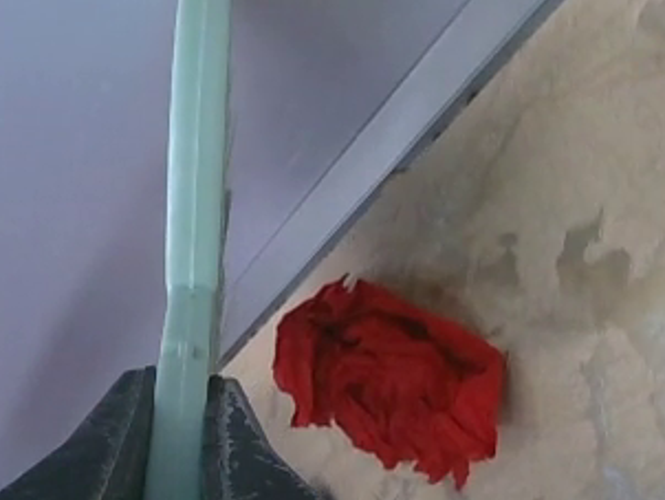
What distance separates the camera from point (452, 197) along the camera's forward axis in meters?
0.272

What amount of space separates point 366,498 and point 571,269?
11.9 centimetres

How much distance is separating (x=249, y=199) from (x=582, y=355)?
0.466 feet

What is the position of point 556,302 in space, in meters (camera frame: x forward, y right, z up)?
(0.244, 0.061, -0.014)

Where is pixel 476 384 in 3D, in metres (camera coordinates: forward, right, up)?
(0.252, 0.041, -0.038)

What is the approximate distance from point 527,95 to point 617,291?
0.060m

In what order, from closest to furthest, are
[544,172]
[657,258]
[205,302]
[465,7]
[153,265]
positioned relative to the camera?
[205,302]
[657,258]
[544,172]
[465,7]
[153,265]

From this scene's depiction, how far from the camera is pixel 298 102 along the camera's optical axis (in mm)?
289

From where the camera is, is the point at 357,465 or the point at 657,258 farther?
the point at 357,465

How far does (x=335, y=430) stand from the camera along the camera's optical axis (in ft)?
1.048

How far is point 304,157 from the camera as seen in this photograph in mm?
317

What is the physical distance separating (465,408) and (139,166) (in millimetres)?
132

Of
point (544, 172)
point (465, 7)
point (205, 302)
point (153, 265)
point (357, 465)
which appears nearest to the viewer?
point (205, 302)

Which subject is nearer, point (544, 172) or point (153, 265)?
point (544, 172)

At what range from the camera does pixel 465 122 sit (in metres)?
0.267

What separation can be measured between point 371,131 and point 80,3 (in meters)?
0.121

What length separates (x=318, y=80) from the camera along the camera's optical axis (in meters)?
0.281

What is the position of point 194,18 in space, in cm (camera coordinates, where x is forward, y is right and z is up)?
(15.9, -2.6, 4.4)

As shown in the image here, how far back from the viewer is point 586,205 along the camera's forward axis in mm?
235

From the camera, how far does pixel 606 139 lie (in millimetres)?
230

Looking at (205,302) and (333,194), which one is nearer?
(205,302)

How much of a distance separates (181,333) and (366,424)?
0.498ft

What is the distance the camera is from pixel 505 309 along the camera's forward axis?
0.257 metres
